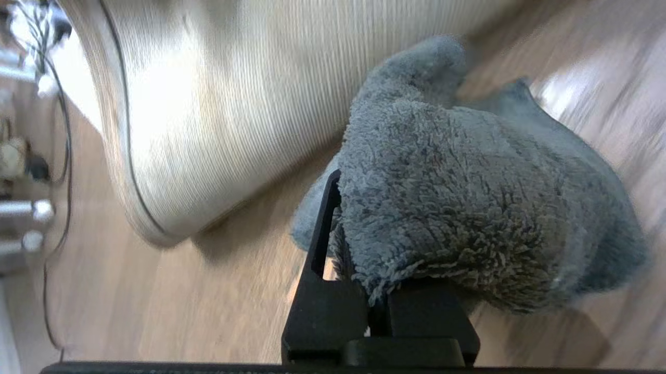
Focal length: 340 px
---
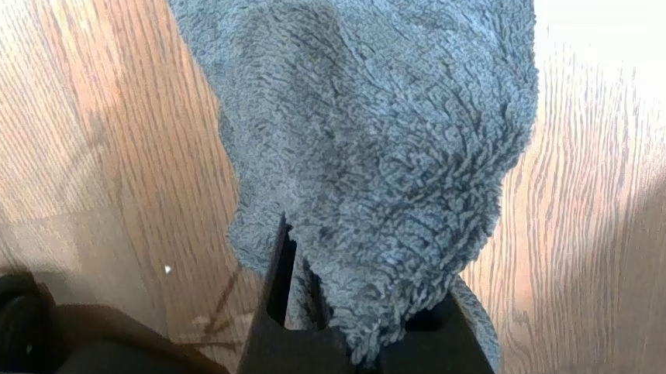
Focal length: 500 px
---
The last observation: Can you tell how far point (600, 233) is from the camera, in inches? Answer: 21.2 inches
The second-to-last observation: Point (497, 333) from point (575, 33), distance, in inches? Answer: 7.1 inches
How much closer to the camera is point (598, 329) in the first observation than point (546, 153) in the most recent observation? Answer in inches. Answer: 12.2 inches
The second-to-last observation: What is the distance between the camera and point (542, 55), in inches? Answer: 7.5 inches
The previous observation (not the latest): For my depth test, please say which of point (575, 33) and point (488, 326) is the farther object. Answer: point (488, 326)
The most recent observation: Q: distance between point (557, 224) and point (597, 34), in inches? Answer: 7.4 inches
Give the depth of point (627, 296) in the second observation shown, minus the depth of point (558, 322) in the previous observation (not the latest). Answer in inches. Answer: 15.1 inches
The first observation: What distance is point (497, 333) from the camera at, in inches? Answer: 8.2 inches
